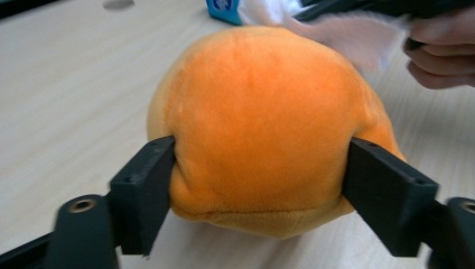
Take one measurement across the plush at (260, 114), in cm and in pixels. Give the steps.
Real span: about 8.8 cm
Edges: (227, 30), (307, 230)
Span in the image = sqrt((307 - 227)^2 + (230 - 30)^2) = 215 px
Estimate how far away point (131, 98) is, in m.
0.26
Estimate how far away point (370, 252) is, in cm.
15.9
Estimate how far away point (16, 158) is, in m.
0.21
